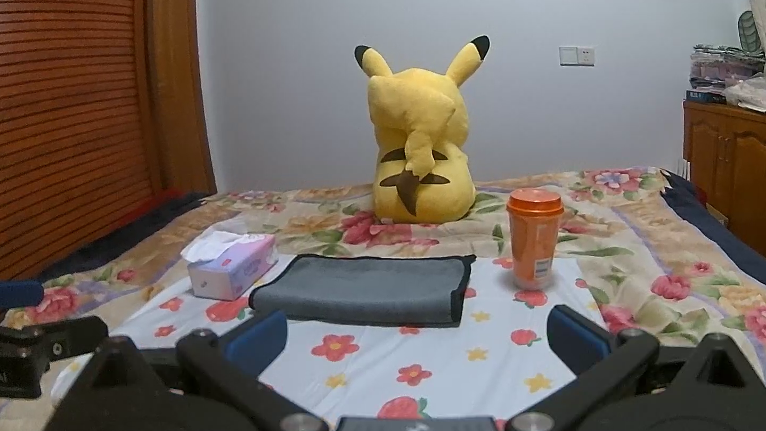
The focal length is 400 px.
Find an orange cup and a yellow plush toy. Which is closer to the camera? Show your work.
Orange cup: pixel (537, 211), depth: about 51.3 cm
Yellow plush toy: pixel (418, 113), depth: about 82.1 cm
Comparison: 51.3 < 82.1
Closer: orange cup
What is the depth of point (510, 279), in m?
0.594
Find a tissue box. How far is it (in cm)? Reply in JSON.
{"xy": [226, 276], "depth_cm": 55.2}
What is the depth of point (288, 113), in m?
1.933
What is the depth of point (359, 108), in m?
1.884
